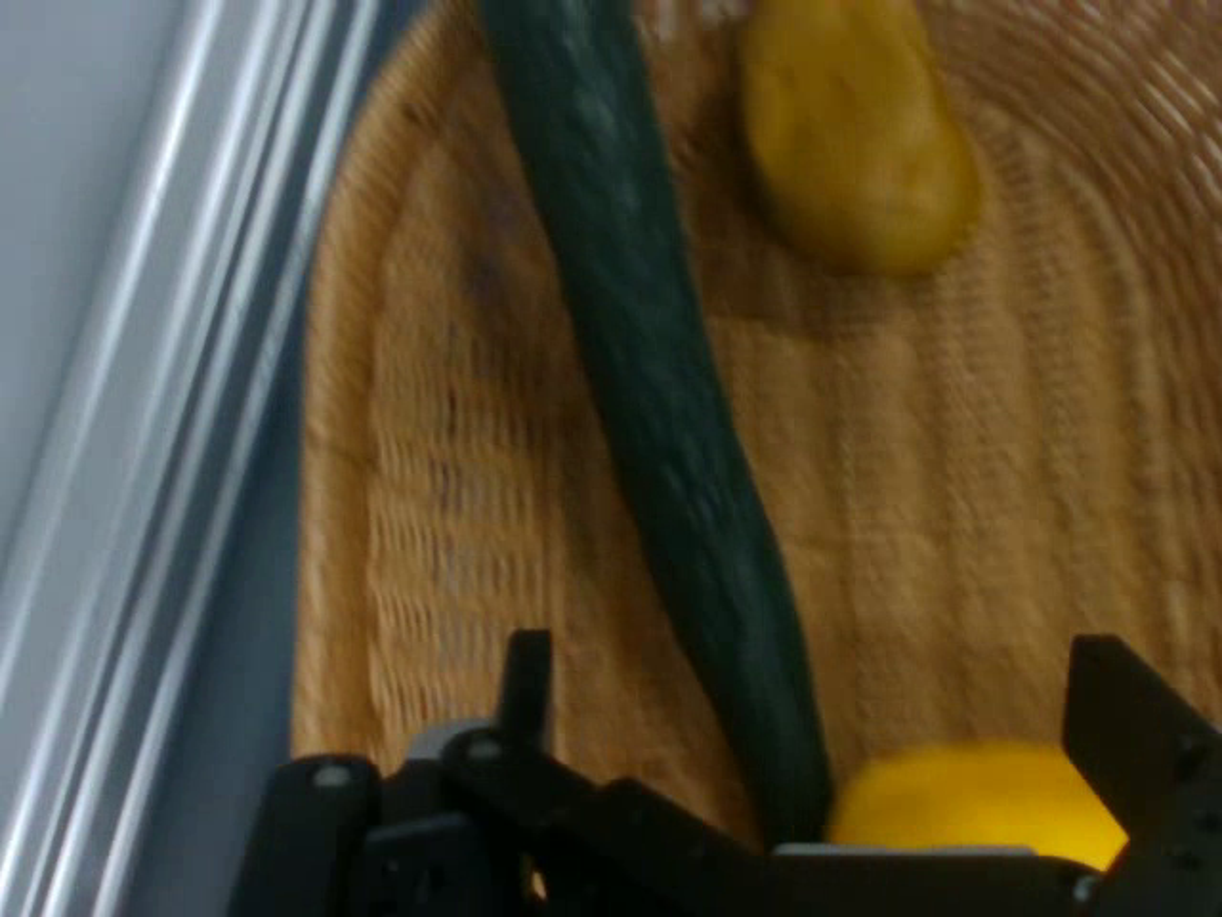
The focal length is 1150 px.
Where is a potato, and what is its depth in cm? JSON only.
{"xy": [856, 134], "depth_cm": 29.7}
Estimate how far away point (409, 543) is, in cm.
33.2
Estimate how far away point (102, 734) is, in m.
0.385
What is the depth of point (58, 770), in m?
0.380
